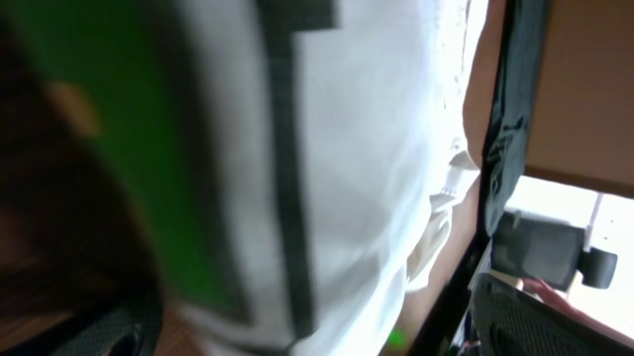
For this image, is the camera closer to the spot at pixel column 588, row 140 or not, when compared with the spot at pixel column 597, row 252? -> yep
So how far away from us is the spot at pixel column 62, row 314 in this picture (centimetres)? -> about 7.9 cm
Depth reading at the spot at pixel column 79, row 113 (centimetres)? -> about 7.3 cm
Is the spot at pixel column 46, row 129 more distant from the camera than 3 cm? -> yep
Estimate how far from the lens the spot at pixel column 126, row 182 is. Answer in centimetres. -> about 8.3 cm
